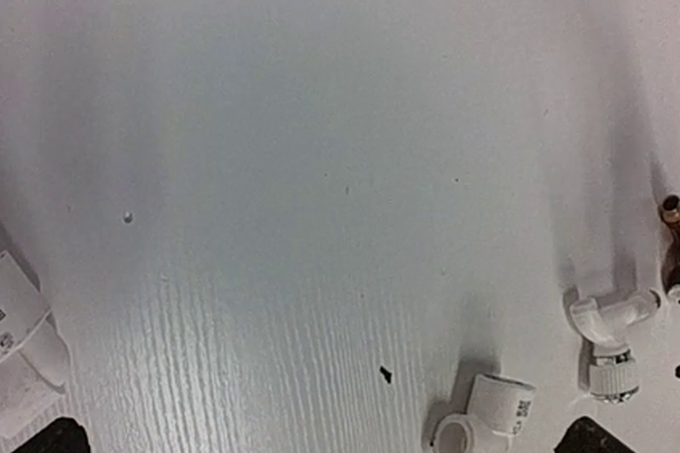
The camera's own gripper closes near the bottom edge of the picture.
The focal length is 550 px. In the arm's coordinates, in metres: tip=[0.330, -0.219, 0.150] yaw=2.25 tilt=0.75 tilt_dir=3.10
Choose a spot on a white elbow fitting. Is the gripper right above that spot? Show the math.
White elbow fitting: pixel (605, 325)
Spot straight below the gripper: (147, 322)
Gap right in the image ≈ 0.309 m
Gap up in the image ≈ -0.034 m
Image right, in the arm's axes = (cos(yaw), sin(yaw)) = (cos(2.25), sin(2.25)) = (-0.628, 0.778)
Image up, in the arm's axes = (-sin(yaw), cos(yaw)) = (-0.778, -0.628)
Move = gap right × image right + gap up × image up = 0.309 × (-0.628, 0.778) + (-0.034) × (-0.778, -0.628) = (-0.168, 0.262) m
Goal = tip + move = (0.330, -0.219) + (-0.168, 0.262) = (0.162, 0.043) m
Distance to move = √((-0.168)² + 0.262²) = 0.311 m
Lined up (within 0.02 m)? 0.311 ≥ 0.02, so no
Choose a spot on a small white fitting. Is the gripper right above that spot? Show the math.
Small white fitting: pixel (473, 440)
Spot straight below the gripper: (147, 322)
Gap right in the image ≈ 0.162 m
Gap up in the image ≈ -0.077 m
Image right, in the arm's axes = (cos(yaw), sin(yaw)) = (cos(2.25), sin(2.25)) = (-0.628, 0.778)
Image up, in the arm's axes = (-sin(yaw), cos(yaw)) = (-0.778, -0.628)
Move = gap right × image right + gap up × image up = 0.162 × (-0.628, 0.778) + (-0.077) × (-0.778, -0.628) = (-0.042, 0.174) m
Goal = tip + move = (0.330, -0.219) + (-0.042, 0.174) = (0.288, -0.045) m
Distance to move = √((-0.042)² + 0.174²) = 0.179 m
Lined up (within 0.02 m)? 0.179 ≥ 0.02, so no
